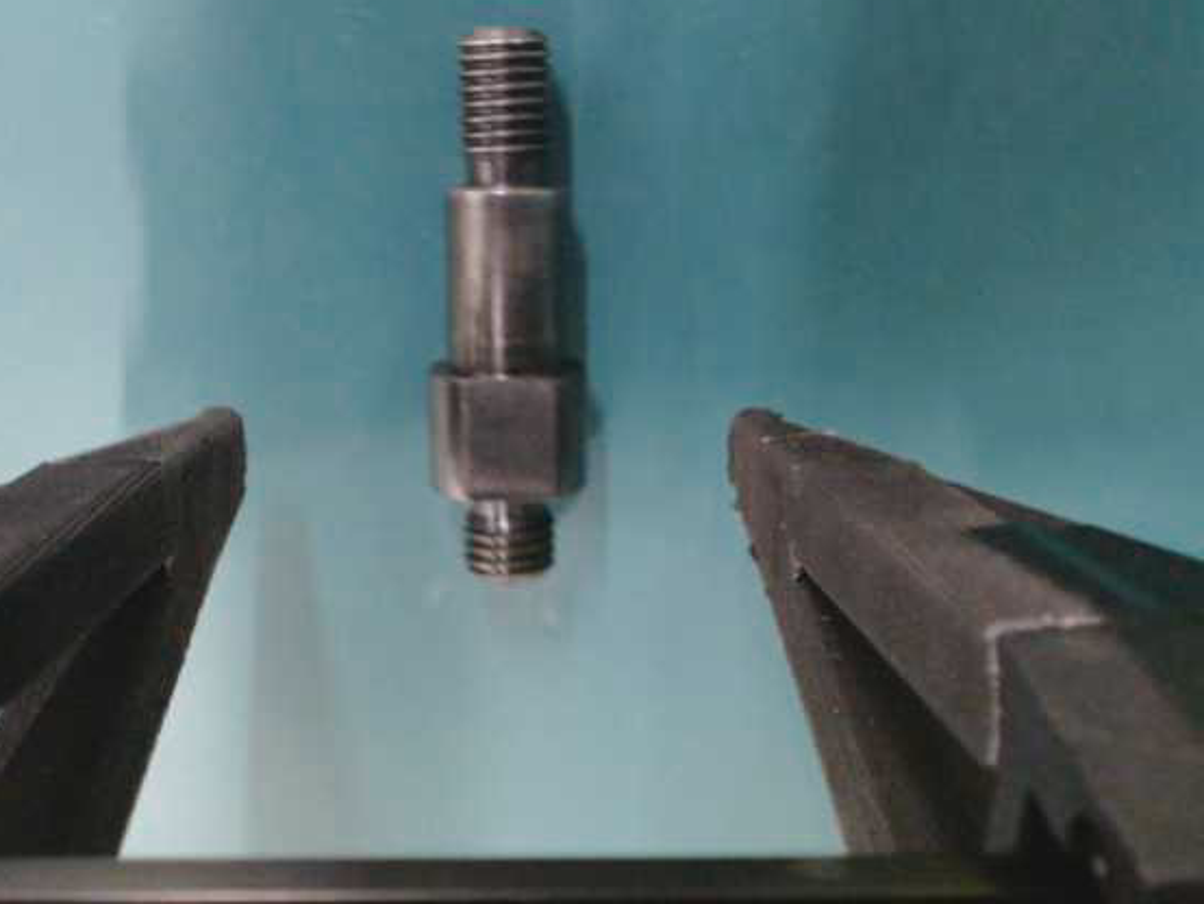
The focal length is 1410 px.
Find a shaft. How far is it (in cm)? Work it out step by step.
Position in the image: (503, 296)
Endpoints: (508, 29), (508, 574)
Apparent span = 574 - 29 = 545 px
Real span ≈ 5.7 cm
Distance from the camera = focal length × real span / apparent span = 1410 × 5.7 / 545 = 14.7 cm
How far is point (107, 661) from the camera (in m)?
0.127
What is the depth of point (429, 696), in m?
0.168
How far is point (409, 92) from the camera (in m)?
0.148
